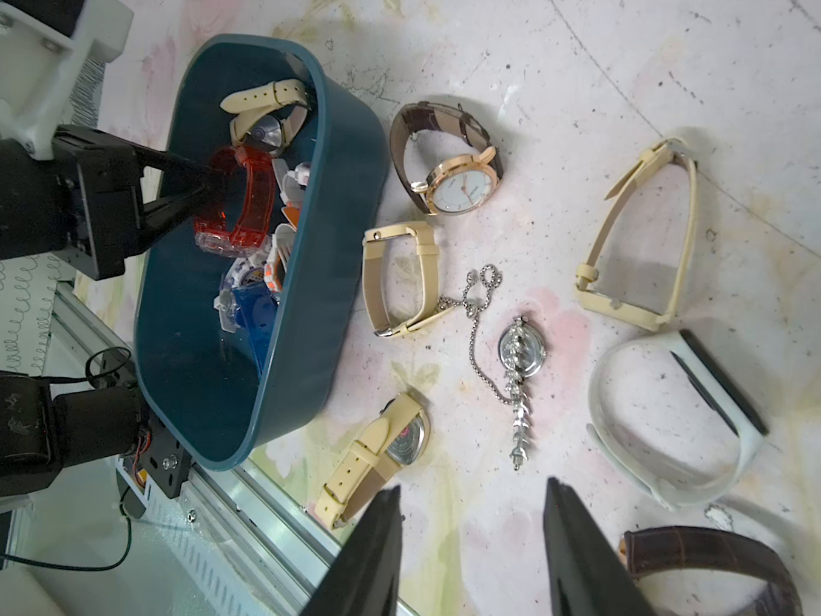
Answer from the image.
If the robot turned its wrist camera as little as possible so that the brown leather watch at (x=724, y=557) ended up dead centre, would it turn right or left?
right
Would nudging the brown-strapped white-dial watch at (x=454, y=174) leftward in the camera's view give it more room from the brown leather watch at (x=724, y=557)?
yes
